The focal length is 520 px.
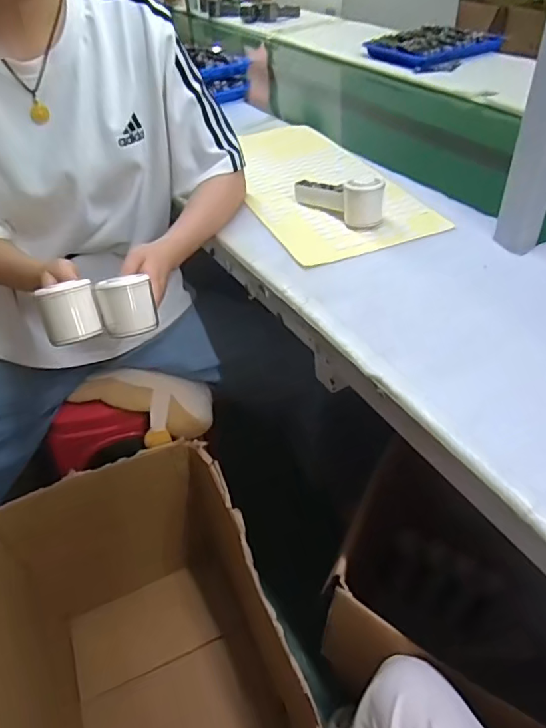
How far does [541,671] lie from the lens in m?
0.989

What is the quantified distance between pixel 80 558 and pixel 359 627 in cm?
60.5

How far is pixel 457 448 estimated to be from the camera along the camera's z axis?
1.537 ft

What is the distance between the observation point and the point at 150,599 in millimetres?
1130

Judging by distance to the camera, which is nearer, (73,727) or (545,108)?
(545,108)

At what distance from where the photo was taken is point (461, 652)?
105.5cm

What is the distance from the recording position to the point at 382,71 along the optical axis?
1.459 m

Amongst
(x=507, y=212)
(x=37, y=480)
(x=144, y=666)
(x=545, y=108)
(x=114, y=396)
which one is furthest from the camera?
(x=37, y=480)

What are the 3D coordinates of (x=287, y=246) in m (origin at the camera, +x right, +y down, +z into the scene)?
(0.021, -0.167, 0.741)

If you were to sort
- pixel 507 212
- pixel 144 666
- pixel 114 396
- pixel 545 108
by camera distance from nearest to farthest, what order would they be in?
pixel 545 108 < pixel 507 212 < pixel 114 396 < pixel 144 666

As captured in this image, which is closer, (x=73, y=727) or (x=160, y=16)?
(x=160, y=16)

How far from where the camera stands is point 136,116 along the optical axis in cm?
74.5

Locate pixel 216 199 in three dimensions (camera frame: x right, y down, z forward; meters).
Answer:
(-0.086, -0.247, 0.785)

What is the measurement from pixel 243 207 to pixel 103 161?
217mm

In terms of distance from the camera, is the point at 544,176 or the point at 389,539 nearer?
the point at 544,176

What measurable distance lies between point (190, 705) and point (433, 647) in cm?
50.2

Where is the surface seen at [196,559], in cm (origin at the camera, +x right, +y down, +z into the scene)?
(-16.5, 42.1, 112.0)

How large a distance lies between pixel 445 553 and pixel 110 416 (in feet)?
2.404

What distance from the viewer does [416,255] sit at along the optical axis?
2.307ft

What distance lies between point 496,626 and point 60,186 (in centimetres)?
110.7

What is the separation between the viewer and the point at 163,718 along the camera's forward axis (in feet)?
3.334

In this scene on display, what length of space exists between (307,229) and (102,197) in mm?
306

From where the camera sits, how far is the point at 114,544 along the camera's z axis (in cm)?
107.8
